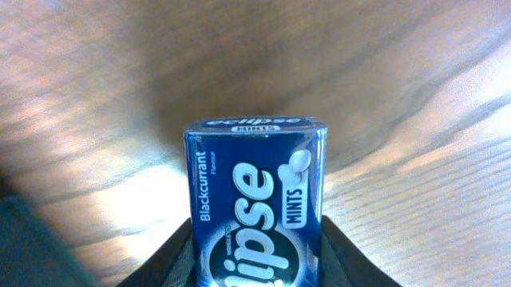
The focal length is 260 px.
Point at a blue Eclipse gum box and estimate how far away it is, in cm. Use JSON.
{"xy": [256, 155], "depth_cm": 7.2}
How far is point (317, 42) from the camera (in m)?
0.10
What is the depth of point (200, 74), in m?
0.10
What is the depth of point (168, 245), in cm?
7.7
